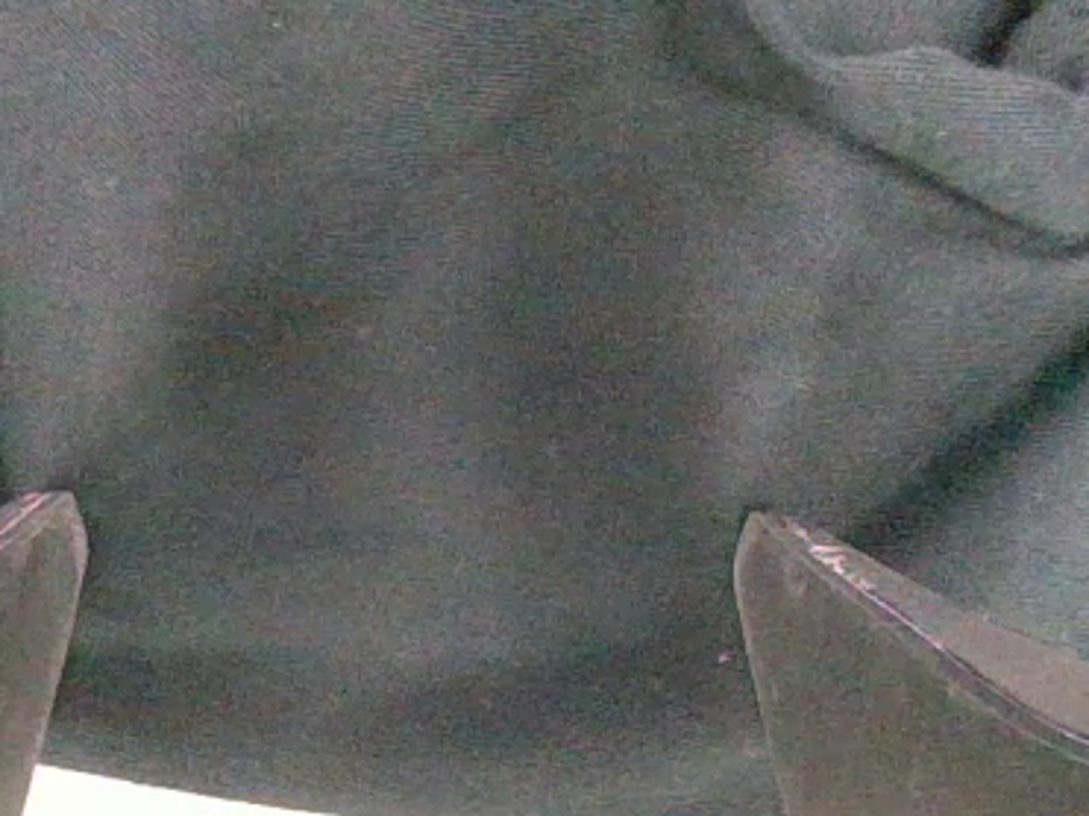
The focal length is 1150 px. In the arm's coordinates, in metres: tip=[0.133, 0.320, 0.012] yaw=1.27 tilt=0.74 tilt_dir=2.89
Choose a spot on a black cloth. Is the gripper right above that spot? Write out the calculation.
Black cloth: at (441, 159)
Where the gripper would land: (402, 548)
Gap right in the image ≈ 0.005 m
Gap up in the image ≈ 0.049 m
Image right, in the arm's axes = (cos(yaw), sin(yaw)) = (cos(1.27), sin(1.27)) = (0.296, 0.955)
Image up, in the arm's axes = (-sin(yaw), cos(yaw)) = (-0.955, 0.296)
Move = gap right × image right + gap up × image up = 0.005 × (0.296, 0.955) + 0.049 × (-0.955, 0.296) = (-0.045, 0.019) m
New position = tip + move = (0.133, 0.320) + (-0.045, 0.019) = (0.088, 0.339) m
Length of the move = √((-0.045)² + 0.019²) = 0.049 m
Lined up (within 0.02 m)? 0.049 ≥ 0.02, so no
